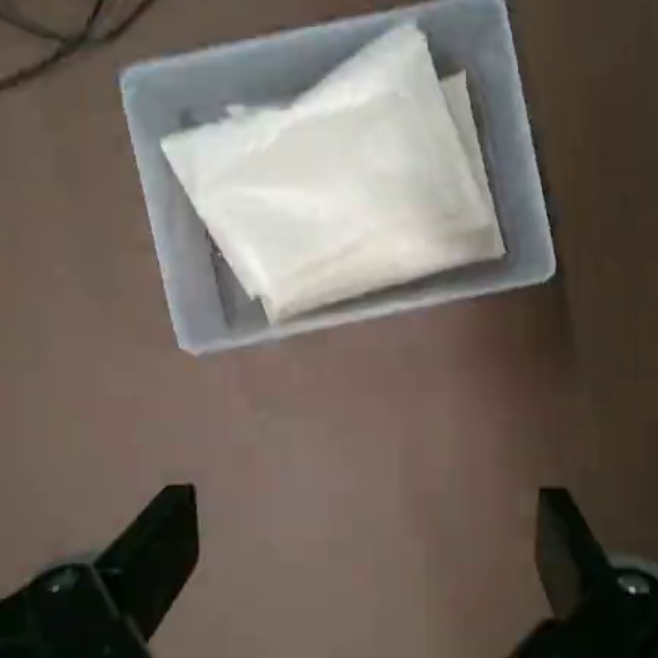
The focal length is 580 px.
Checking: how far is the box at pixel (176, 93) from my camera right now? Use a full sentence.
Relative to the camera, the box at pixel (176, 93) sits at a depth of 54.6cm.
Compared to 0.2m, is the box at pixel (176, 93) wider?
yes
